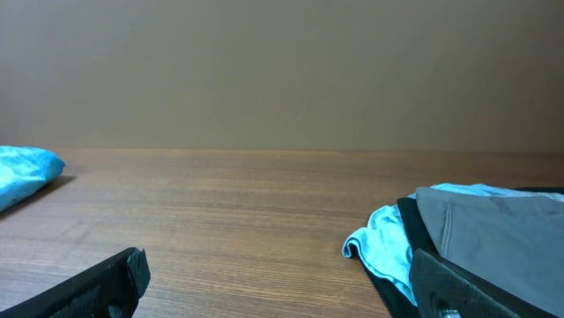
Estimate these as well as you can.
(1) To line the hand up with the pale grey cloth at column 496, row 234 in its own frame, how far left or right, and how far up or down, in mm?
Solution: Right by 246 mm, down by 142 mm.
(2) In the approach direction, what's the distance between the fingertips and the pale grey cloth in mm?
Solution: 188 mm.
